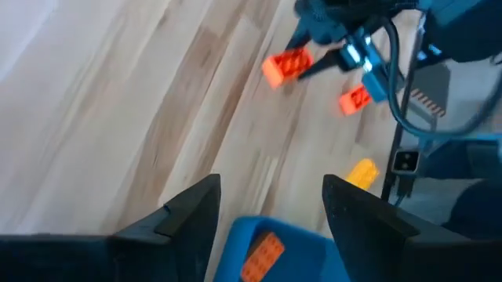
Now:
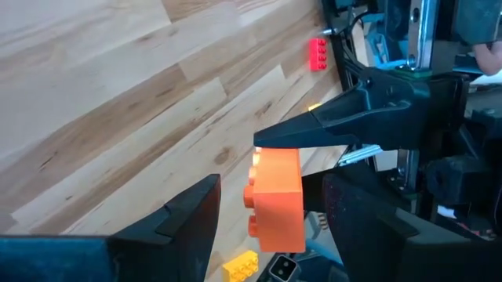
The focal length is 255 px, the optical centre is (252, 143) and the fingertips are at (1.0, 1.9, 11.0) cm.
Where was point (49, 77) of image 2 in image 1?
[119, 94]
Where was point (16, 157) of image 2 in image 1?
[136, 162]
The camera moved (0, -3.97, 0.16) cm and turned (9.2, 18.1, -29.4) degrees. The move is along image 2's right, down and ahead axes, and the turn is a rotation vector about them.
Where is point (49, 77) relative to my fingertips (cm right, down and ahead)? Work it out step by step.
Match in image 1: (119, 94)
Lens distortion: small
Without the rotation = (119, 94) rotated by (-9.2, -18.1, 29.4) degrees = (49, 36)
Disparity in y = 36 - 77 = -41 px
Pixels from centre = 36 - 143 = -107 px
Depth = (focal length × move down - pixels from centre × move ahead) / disparity = (255 × (-3.97) - (-107) × 0.16) / (-41) = (-1012.35 - (-17.12)) / (-41) = -995.23 / (-41) = 24.3 cm
Right of the camera ≈ -19.7 cm
Down from the camera ≈ -6.4 cm
Offset = (right, down, depth) - fingertips = (-19.7, -6.4, 24.3) - (1.0, 1.9, 11.0) = (-20.7, -8.3, 13.3) cm
Would closing now pinch that exact spot? no
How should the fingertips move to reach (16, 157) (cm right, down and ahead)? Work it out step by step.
Match in image 1: (136, 162)
Lens distortion: small
Without the rotation = (136, 162) rotated by (-9.2, -18.1, 29.4) degrees = (16, 113)
Disparity in y = 113 - 157 = -44 px
Pixels from centre = 113 - 143 = -30 px
Depth = (focal length × move down - pixels from centre × move ahead) / disparity = (255 × (-3.97) - (-30) × 0.16) / (-44) = (-1012.35 - (-4.8)) / (-44) = -1007.55 / (-44) = 22.9 cm
Right of the camera ≈ -21.5 cm
Down from the camera ≈ 1.3 cm
Offset = (right, down, depth) - fingertips = (-21.5, 1.3, 22.9) - (1.0, 1.9, 11.0) = (-22.5, -0.6, 11.9) cm
Would closing now pinch that exact spot? no
